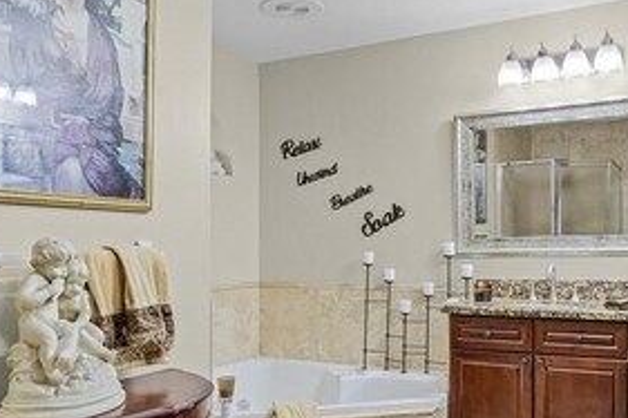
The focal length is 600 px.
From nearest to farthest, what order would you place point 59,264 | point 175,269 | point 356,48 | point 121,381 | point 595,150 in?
point 59,264 < point 121,381 < point 175,269 < point 595,150 < point 356,48

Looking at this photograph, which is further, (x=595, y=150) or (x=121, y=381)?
(x=595, y=150)

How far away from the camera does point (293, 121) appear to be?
4170 mm

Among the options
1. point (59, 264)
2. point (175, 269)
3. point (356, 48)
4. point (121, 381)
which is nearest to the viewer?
point (59, 264)

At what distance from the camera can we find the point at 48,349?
5.41ft

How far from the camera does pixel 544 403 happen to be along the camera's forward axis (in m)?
2.71

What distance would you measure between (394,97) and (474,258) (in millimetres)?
1142

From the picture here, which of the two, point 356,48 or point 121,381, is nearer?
point 121,381

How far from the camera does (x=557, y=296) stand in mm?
3175

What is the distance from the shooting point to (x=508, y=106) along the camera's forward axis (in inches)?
135

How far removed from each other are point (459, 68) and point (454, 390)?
74.6 inches

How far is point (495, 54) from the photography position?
349cm

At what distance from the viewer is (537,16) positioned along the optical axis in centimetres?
337

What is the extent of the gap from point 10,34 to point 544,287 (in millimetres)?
2744

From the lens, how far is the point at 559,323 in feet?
8.88

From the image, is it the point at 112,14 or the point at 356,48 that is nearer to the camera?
the point at 112,14

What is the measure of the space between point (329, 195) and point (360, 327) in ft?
2.93

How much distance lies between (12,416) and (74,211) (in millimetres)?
733

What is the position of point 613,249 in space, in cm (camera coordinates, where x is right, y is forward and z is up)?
(162, 308, -22)

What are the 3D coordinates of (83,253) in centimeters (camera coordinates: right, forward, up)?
(-76, 206, -16)

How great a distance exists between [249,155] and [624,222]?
96.2 inches

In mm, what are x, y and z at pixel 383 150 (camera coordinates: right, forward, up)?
(465, 3831, 362)

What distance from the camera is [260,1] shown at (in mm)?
3320
